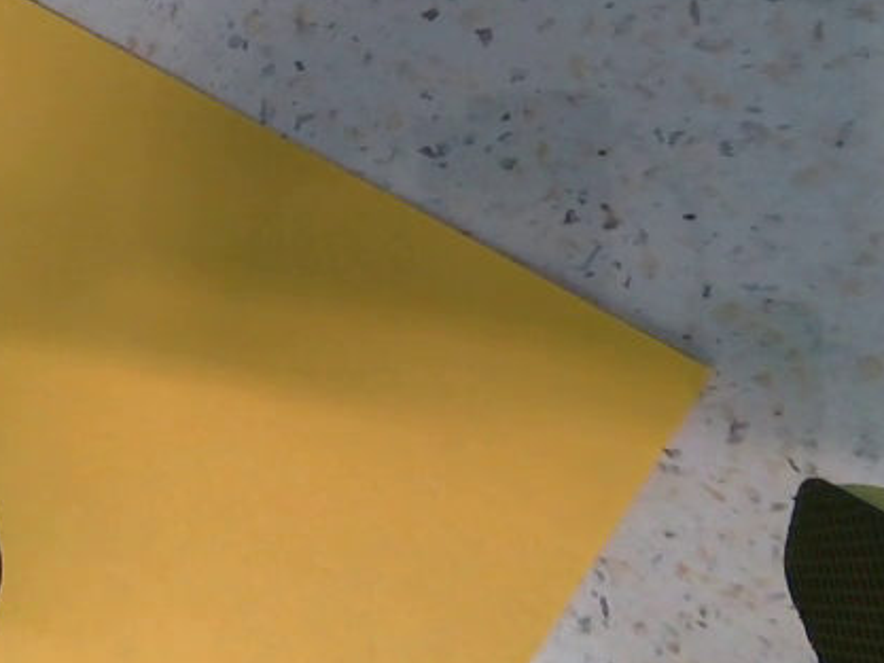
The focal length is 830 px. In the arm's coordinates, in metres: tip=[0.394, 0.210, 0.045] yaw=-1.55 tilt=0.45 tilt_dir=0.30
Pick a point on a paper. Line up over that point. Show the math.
Paper: at (304, 456)
Spot straight below the gripper: (421, 441)
Offset right in the image ≈ -0.018 m
Offset up in the image ≈ -0.003 m
Image right, in the arm's axes = (cos(yaw), sin(yaw)) = (cos(-1.55), sin(-1.55)) = (0.021, -1.000)
Image up, in the arm's axes = (-sin(yaw), cos(yaw)) = (1.000, 0.021)
Move = offset right × image right + offset up × image up = -0.018 × (0.021, -1.000) + (-0.003) × (1.000, 0.021) = (-0.003, 0.018) m
New position = tip + move = (0.394, 0.210) + (-0.003, 0.018) = (0.391, 0.228) m
Distance to move = √((-0.003)² + 0.018²) = 0.018 m
Lined up before moving (within 0.02 m)? 0.018 < 0.02, so yes
